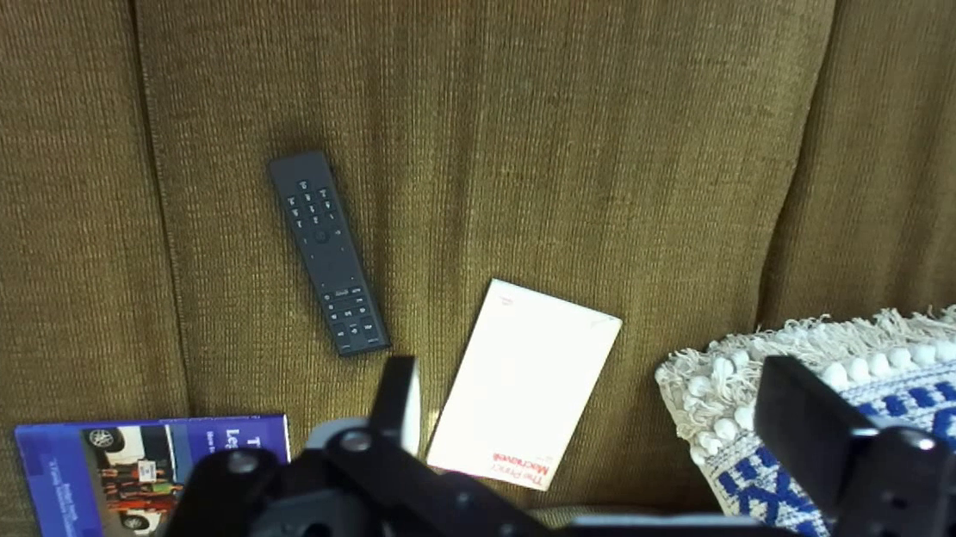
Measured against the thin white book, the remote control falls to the left in the image.
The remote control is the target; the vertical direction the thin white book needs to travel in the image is up.
